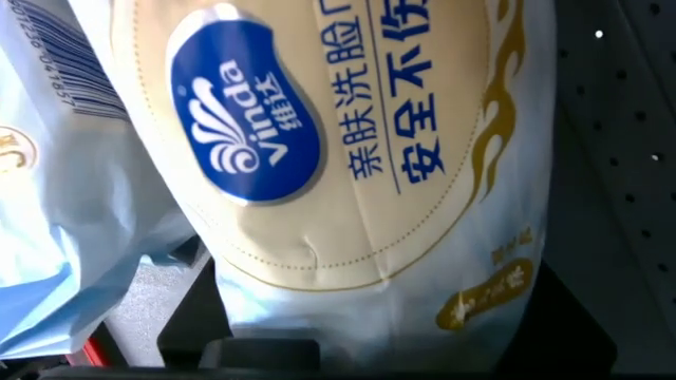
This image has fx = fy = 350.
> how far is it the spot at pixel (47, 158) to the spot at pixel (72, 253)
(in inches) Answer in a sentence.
It comes to 0.9 inches.
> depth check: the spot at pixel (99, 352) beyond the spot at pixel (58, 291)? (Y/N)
Y
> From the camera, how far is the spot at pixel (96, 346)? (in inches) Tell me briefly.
Roughly 6.8 inches from the viewpoint.
